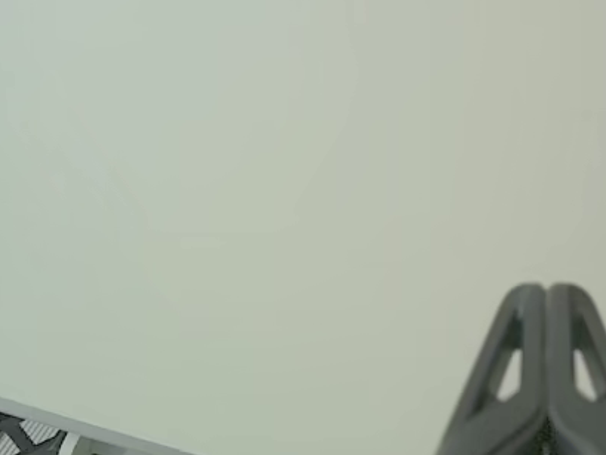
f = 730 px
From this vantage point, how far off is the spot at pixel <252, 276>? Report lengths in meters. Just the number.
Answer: 0.856
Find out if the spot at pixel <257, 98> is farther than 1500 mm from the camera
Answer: no
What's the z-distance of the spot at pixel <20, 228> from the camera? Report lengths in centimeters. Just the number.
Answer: 88.8
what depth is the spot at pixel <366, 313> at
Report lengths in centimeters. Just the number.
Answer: 84.8
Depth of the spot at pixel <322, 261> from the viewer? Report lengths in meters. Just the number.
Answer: 0.828
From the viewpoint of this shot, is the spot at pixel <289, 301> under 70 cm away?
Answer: no
